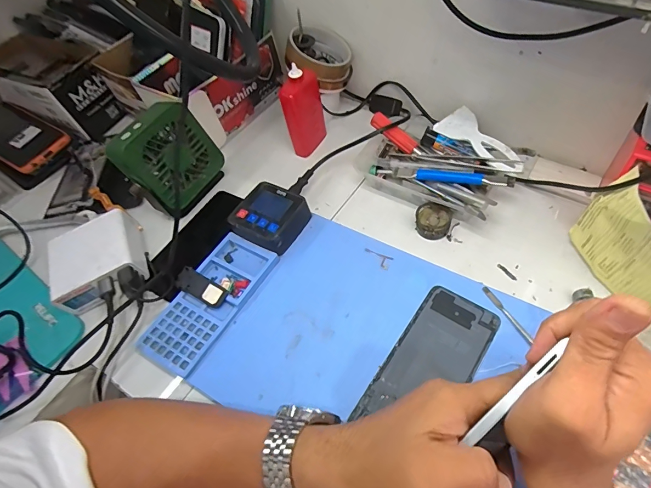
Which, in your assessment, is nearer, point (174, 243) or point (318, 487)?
point (318, 487)

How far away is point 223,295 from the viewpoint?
40.7 centimetres

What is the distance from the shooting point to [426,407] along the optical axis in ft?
0.743

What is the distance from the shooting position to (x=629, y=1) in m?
0.220

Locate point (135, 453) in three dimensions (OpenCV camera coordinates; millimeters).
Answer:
(-135, 151, 294)

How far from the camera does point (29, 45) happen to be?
2.112ft

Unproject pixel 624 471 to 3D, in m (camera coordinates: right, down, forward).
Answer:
(0.222, 0.169, 0.261)

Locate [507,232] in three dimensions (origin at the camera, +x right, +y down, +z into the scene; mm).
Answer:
(205, -13, 411)

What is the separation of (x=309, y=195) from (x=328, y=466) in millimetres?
320

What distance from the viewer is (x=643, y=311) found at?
0.516ft

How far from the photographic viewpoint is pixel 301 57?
48.3 cm

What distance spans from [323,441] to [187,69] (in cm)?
52.2

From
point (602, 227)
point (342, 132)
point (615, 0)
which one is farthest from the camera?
point (342, 132)

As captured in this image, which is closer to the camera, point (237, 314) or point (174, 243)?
point (237, 314)

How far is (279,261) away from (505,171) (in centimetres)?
27.5

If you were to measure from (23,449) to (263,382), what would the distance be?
0.541ft

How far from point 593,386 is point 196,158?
0.456m

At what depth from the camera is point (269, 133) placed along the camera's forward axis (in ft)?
1.825

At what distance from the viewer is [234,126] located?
571 mm

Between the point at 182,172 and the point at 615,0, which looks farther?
the point at 182,172

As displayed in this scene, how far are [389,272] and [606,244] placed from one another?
21.2 centimetres

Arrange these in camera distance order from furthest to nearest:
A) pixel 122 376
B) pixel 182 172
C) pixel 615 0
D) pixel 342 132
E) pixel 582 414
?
pixel 342 132 → pixel 182 172 → pixel 122 376 → pixel 615 0 → pixel 582 414

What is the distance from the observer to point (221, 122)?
54.6 cm
